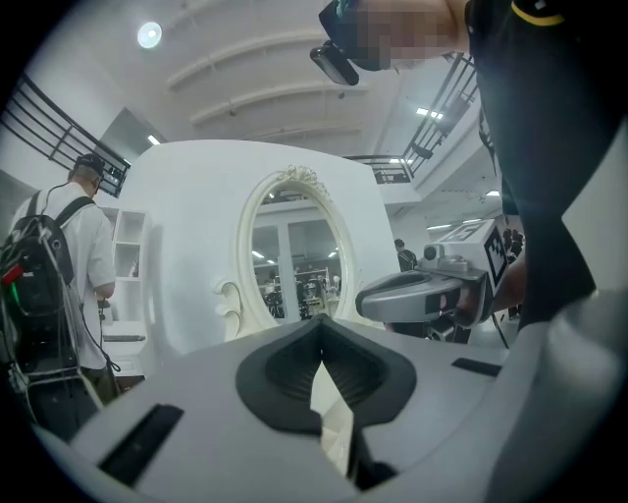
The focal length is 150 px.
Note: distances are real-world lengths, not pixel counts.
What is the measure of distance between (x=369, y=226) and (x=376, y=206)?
207mm

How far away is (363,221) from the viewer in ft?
3.294

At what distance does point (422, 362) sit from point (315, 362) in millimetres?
80

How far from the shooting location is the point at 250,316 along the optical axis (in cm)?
31.3

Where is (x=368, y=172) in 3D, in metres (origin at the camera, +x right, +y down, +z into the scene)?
(0.468, -0.688, 1.196)

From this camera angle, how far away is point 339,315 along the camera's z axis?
0.621 metres

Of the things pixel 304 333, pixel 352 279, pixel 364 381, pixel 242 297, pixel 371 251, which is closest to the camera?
pixel 364 381

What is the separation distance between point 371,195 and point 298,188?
767 millimetres

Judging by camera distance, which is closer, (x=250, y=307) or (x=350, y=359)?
(x=350, y=359)

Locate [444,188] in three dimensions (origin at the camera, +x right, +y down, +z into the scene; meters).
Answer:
(2.568, -1.233, 2.302)

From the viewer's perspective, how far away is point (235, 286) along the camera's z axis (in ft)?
1.001

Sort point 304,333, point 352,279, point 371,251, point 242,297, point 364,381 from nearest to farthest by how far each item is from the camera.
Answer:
point 364,381
point 304,333
point 242,297
point 352,279
point 371,251

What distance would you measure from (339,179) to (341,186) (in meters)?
0.077

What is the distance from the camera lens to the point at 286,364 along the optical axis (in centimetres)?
6.5

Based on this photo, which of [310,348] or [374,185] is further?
[374,185]

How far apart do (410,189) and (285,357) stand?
13.185 ft

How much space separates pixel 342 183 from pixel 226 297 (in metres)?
1.094

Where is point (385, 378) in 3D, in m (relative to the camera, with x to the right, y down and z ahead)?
(0.025, 0.048, 0.041)

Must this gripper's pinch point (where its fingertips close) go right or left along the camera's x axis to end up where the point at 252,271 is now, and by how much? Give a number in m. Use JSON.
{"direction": "left", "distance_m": 0.160}

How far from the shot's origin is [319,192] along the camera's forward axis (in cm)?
62.1

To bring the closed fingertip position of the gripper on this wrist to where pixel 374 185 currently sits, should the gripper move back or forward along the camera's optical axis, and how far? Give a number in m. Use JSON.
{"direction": "forward", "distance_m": 1.044}

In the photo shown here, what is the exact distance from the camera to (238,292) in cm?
30.7

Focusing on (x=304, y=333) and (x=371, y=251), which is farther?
(x=371, y=251)

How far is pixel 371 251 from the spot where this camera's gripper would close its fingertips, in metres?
0.915

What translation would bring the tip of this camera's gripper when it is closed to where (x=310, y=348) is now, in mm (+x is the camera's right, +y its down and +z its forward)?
(-12, 14, -20)

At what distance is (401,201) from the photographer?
288.8 centimetres

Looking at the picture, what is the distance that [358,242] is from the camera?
93.6cm
